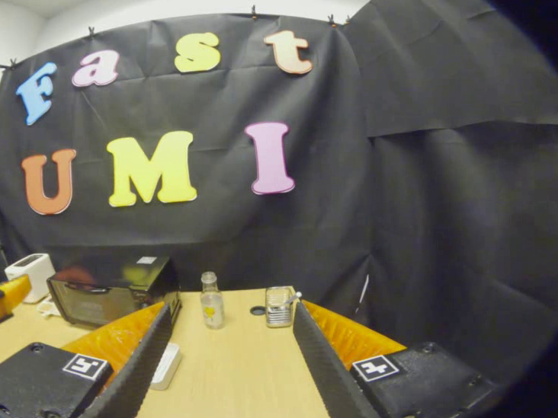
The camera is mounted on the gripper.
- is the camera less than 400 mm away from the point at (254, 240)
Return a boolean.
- False
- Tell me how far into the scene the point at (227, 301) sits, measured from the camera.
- I'd estimate 753 mm.
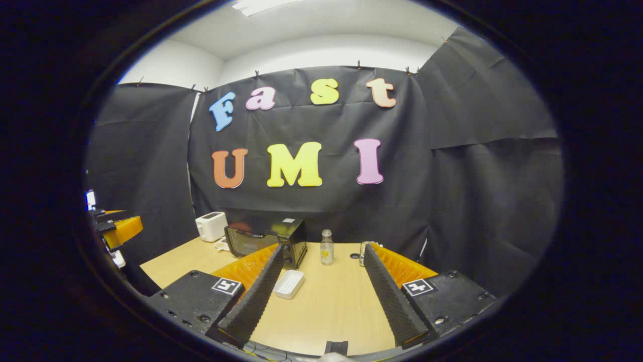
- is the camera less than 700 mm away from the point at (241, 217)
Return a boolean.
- False
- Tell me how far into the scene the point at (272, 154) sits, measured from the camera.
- I'd estimate 1007 mm.
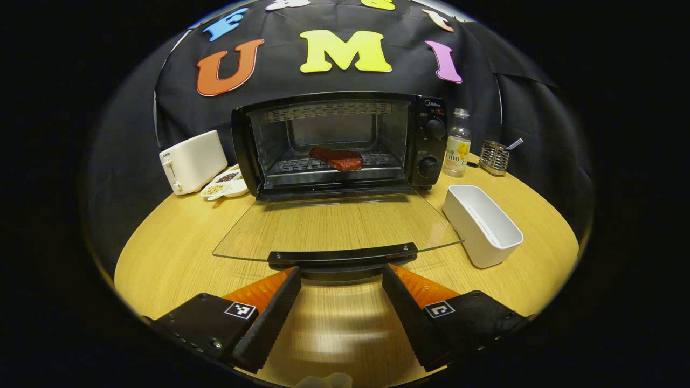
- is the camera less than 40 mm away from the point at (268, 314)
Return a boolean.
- False
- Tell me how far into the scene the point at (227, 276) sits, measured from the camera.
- I'd estimate 154 mm.
